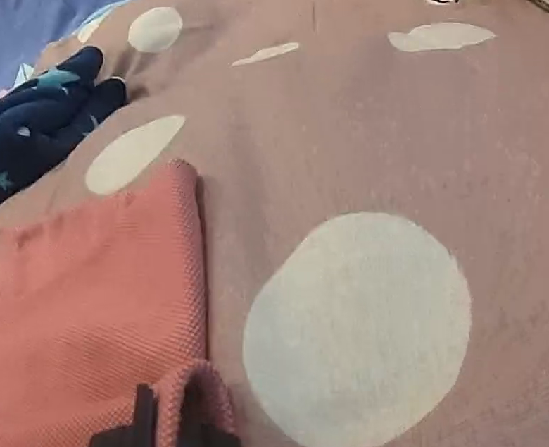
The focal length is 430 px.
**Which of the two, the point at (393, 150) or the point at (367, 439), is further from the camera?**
point at (393, 150)

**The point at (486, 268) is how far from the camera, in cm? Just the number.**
11.4

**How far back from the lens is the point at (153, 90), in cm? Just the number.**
44.2

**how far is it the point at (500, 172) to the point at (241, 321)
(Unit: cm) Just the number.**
10.1

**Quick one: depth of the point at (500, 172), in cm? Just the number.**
13.3

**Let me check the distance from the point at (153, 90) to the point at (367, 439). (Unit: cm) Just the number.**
42.5

